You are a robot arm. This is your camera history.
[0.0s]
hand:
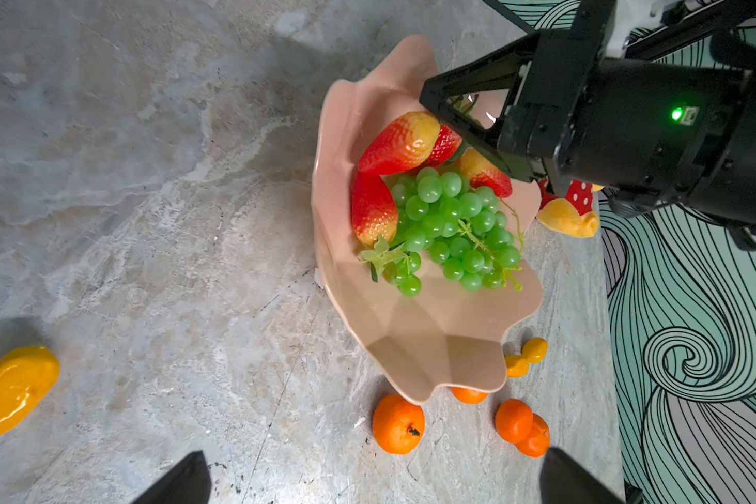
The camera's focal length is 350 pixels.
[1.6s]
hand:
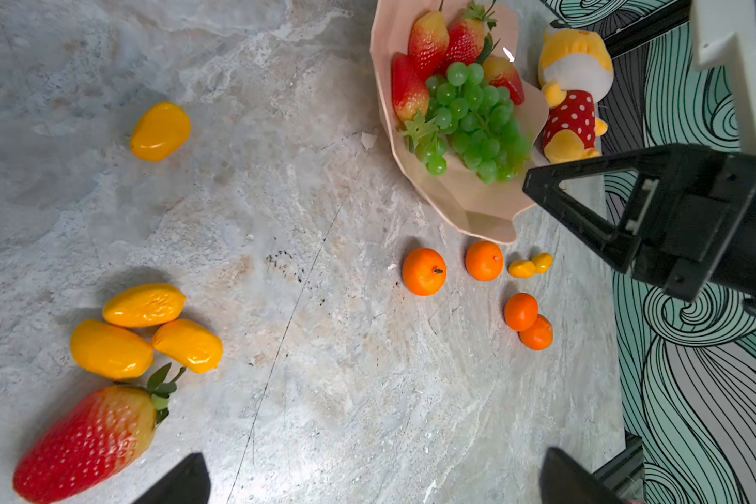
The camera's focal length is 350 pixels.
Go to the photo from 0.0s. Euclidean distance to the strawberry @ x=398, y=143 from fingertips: 19.7 cm
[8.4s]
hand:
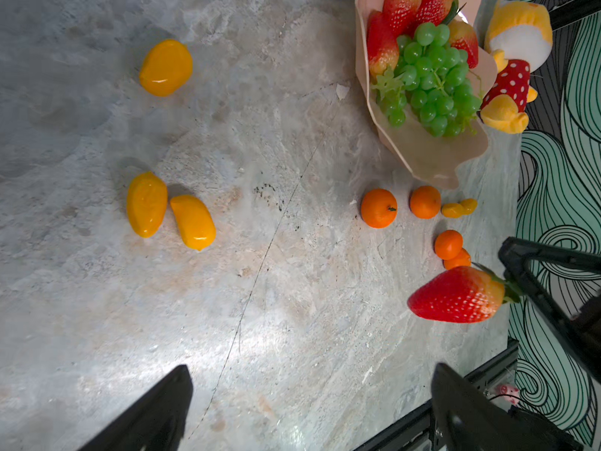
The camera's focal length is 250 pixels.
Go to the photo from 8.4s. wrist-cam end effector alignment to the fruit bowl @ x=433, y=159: right by 15.7 cm and up by 2.0 cm
